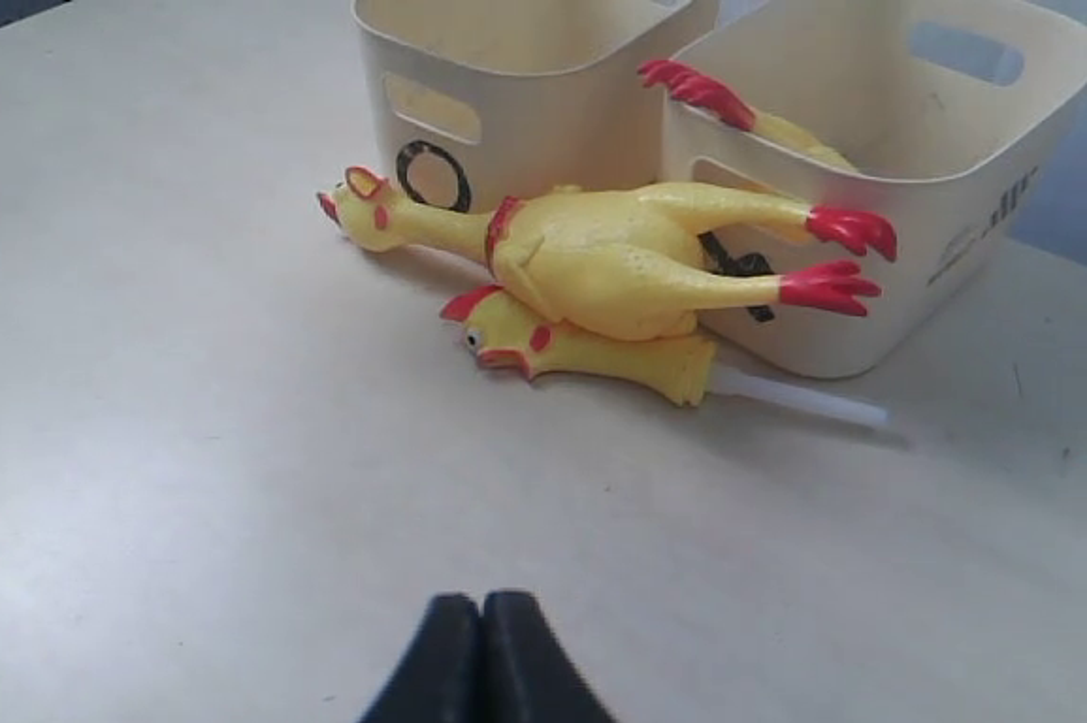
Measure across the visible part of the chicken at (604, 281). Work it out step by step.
True size ≈ 8.1 cm
Endpoints: (602, 335), (609, 190)
Apparent size = √((609 − 602)² + (335 − 190)²) = 145 px
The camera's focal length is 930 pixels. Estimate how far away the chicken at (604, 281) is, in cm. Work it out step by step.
Depth = focal length × true size / apparent size = 930 × 8.1 / 145 = 52.0 cm
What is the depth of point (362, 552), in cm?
47.0
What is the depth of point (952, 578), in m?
0.45
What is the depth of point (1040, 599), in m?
0.44
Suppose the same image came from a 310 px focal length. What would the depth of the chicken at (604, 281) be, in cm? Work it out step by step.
Depth = focal length × true size / apparent size = 310 × 8.1 / 145 = 17.3 cm
